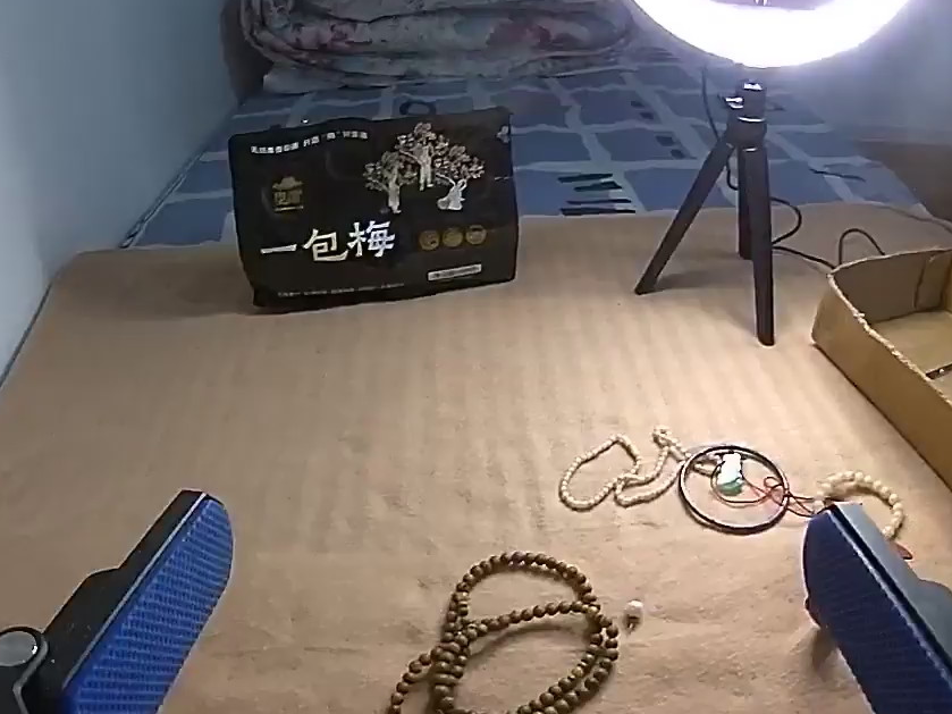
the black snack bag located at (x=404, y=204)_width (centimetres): 15
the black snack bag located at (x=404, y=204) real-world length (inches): 9
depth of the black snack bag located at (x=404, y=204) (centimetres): 57
